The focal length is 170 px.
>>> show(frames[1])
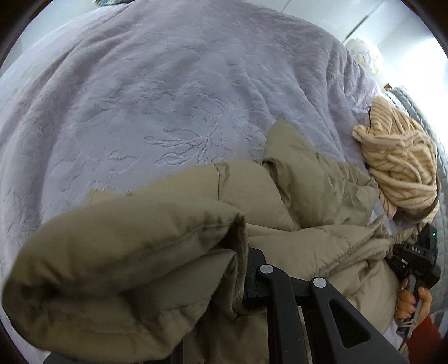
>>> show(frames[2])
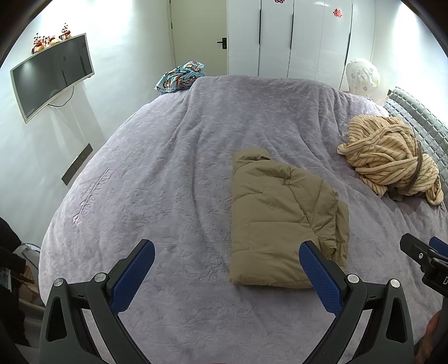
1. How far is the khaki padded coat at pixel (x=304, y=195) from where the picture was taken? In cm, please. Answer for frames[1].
16.7 centimetres.
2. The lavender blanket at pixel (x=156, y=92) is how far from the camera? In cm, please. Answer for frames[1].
19.3 centimetres.
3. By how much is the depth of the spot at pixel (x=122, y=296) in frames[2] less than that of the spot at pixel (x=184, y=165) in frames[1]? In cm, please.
11.5 centimetres.
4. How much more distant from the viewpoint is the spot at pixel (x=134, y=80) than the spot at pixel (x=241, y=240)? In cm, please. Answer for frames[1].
10.1 centimetres.
